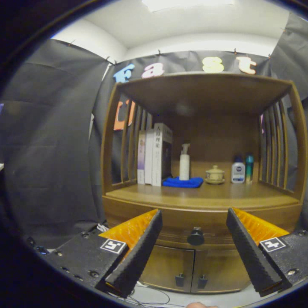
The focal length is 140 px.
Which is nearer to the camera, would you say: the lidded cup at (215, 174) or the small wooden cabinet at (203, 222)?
The small wooden cabinet.
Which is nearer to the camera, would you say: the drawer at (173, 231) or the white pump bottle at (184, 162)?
The drawer.
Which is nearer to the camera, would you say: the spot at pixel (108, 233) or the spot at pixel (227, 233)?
The spot at pixel (108, 233).
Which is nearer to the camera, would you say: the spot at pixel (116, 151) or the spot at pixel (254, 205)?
The spot at pixel (254, 205).
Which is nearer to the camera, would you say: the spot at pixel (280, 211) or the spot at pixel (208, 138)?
The spot at pixel (280, 211).
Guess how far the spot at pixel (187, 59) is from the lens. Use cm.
Around 109.7 centimetres.
